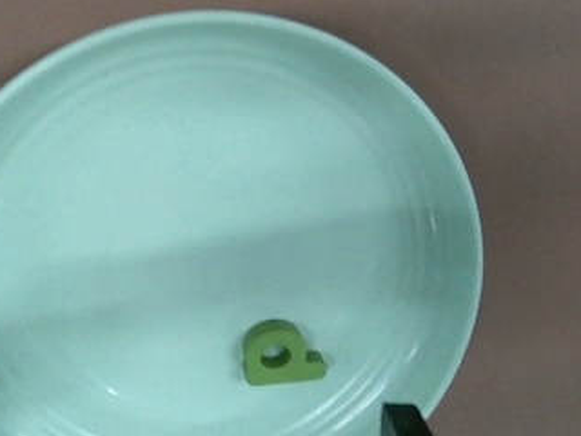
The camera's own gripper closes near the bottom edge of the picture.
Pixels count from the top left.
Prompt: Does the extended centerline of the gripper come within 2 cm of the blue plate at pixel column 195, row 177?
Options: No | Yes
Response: No

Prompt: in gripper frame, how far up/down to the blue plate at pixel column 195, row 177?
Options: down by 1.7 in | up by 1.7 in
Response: up by 1.7 in

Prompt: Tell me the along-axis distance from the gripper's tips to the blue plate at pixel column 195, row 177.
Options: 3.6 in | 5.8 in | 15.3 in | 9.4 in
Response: 3.6 in

